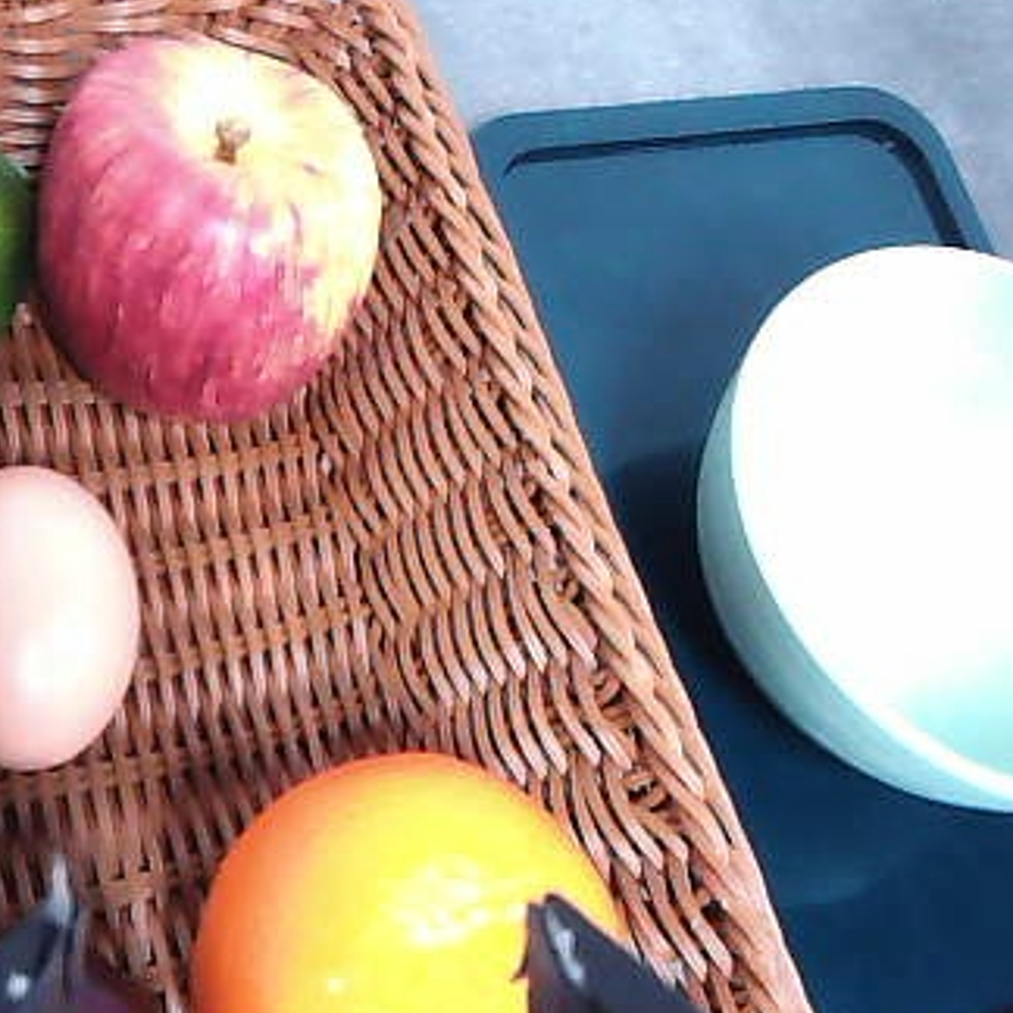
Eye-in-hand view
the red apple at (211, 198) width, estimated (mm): 67
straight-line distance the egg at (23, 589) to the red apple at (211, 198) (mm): 82
